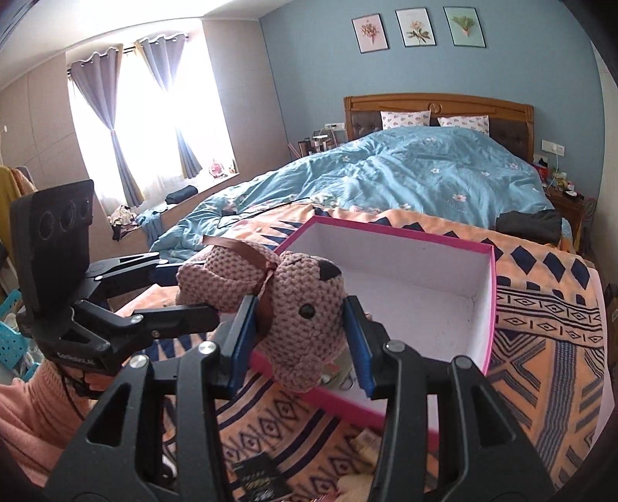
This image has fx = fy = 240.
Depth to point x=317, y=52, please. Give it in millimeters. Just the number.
1899
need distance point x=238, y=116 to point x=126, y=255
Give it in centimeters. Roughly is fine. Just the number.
179
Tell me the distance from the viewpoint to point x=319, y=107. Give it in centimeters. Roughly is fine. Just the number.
229
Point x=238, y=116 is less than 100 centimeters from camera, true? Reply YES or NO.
NO
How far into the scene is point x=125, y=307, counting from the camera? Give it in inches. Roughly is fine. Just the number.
18
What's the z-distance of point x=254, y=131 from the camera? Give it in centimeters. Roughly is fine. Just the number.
244
